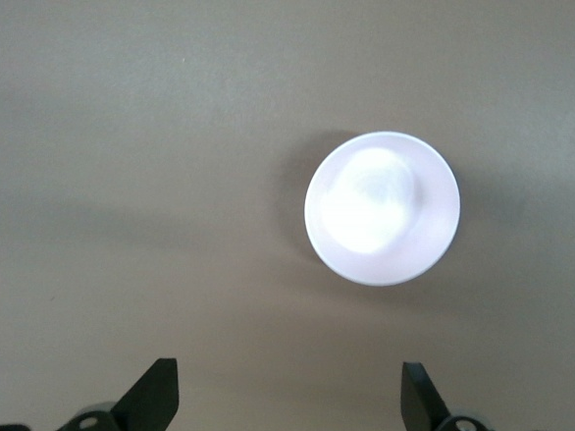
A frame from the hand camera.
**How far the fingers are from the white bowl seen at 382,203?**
It measures 20.3 cm.

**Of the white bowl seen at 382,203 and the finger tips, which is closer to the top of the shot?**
The white bowl seen at 382,203 is nearer the top of the shot than the finger tips.

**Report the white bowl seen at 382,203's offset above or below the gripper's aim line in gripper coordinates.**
Move the gripper 7.9 cm up.

